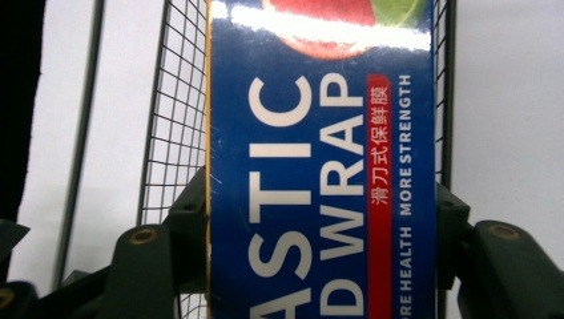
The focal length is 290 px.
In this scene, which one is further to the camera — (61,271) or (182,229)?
(61,271)

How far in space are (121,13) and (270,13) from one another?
28.0 centimetres

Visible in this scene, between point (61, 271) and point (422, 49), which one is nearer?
point (422, 49)

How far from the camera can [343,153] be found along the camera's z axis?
0.064 metres

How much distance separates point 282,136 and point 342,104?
0.049 ft

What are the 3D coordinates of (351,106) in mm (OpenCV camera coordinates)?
(15, -12, 64)

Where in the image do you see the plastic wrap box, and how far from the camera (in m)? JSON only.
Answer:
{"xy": [319, 173], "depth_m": 0.064}

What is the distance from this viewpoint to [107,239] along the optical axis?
254mm

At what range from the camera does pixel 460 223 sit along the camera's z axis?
70 millimetres

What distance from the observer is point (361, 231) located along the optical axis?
0.210 feet

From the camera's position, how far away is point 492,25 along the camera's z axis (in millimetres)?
182

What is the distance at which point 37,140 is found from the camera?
0.291m

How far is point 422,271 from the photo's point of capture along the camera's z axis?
0.063m

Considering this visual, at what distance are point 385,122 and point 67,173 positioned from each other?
312mm

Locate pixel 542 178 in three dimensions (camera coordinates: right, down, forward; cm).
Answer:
(15.2, 1.1, 16.7)

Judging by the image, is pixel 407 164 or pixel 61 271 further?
pixel 61 271

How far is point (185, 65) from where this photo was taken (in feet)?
0.812

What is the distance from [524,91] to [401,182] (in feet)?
0.558
